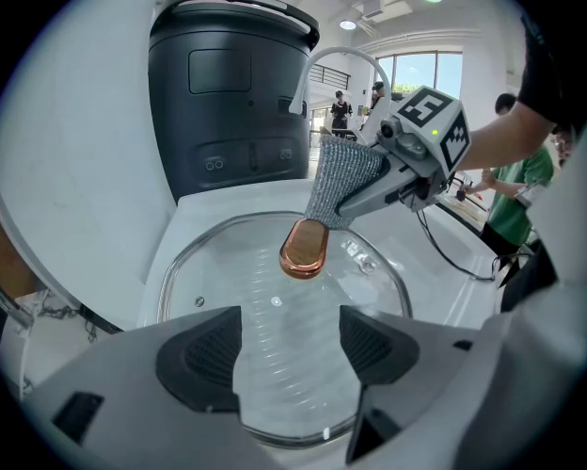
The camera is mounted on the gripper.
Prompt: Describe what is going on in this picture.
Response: A gripper with a black-and-white marker on it holds a grey cloth and a shiny copper-coloured object over a round, clear glass dish on a white surface. A large dark container stands behind the dish, and another gripper's dark fingers show in the foreground. Several people are in the bright room in the background.

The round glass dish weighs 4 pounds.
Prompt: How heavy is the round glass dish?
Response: The round glass dish weighs 4 pounds.

Prompt: Say how far the cloth seen at [340, 178] is from the handle seen at [303, 248].
Response: 9.7 cm

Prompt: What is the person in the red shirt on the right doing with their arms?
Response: The shirt on the person at the right is green, not red, and their arms are held out in front of them.

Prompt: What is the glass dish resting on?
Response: A white surface

